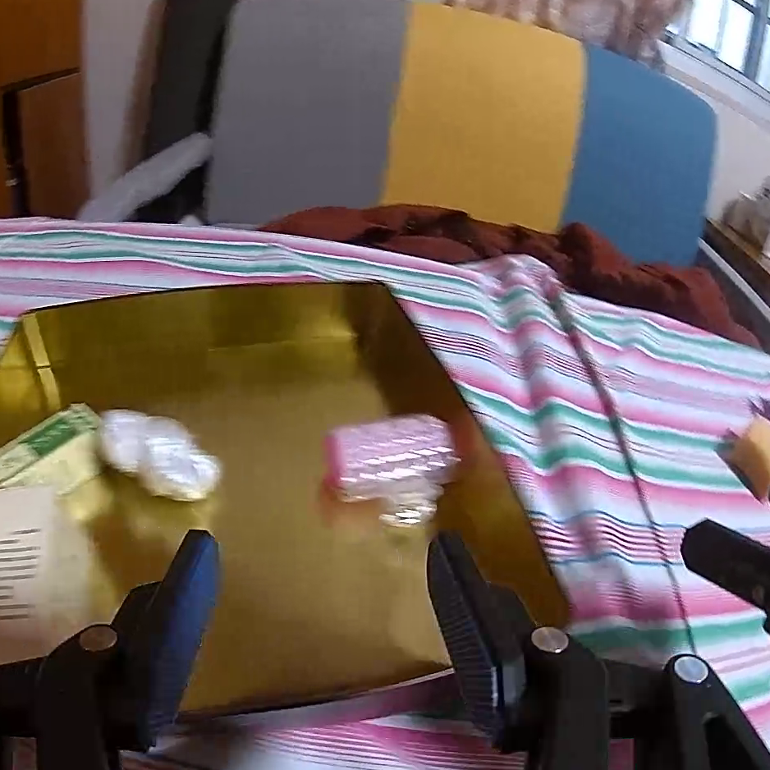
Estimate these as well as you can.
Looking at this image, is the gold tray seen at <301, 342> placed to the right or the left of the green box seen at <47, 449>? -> Right
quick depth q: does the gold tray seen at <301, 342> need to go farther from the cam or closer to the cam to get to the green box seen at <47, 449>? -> Closer
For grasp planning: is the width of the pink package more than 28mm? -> Yes
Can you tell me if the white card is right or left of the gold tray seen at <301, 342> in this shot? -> Left
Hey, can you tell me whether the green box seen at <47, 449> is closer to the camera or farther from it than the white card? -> Farther
